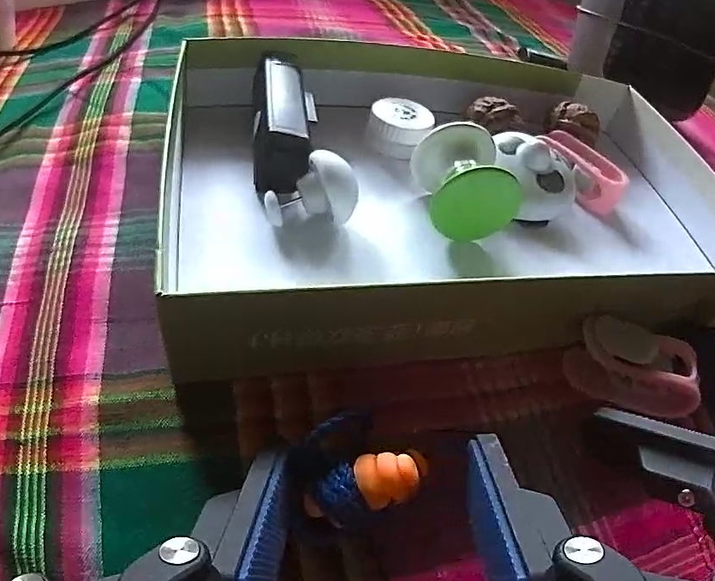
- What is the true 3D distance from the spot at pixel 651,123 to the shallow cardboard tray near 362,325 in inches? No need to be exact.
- It's about 9 in.
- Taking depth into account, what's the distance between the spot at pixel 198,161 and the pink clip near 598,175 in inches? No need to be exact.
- About 7 in, straight-line.
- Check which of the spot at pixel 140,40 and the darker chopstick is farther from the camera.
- I can't answer that: there isn't a darker chopstick in the photo.
